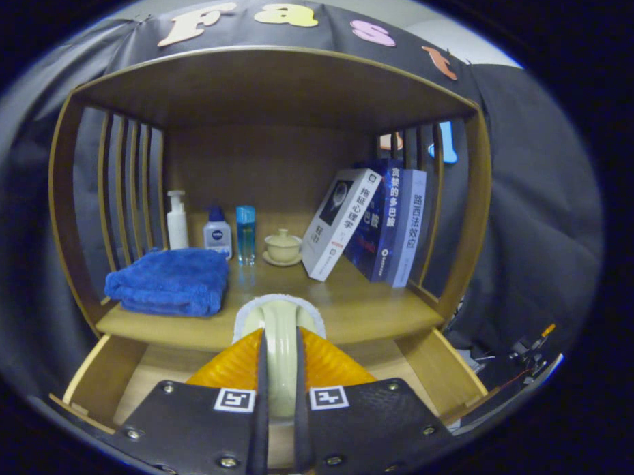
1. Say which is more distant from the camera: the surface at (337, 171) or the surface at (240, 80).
The surface at (337, 171) is the farther one.
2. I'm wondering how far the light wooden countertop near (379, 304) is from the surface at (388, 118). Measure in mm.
That's roughly 402 mm.
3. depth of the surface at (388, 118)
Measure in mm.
Approximately 374 mm.
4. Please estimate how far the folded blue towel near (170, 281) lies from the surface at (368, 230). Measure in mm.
I get 367 mm.
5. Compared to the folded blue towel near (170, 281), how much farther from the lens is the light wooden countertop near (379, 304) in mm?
The light wooden countertop near (379, 304) sits 103 mm further back.
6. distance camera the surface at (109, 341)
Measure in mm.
The camera is 171 mm from the surface at (109, 341).
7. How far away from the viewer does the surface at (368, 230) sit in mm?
It's 446 mm away.
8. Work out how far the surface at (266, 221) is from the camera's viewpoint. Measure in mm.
It's roughly 535 mm from the lens.
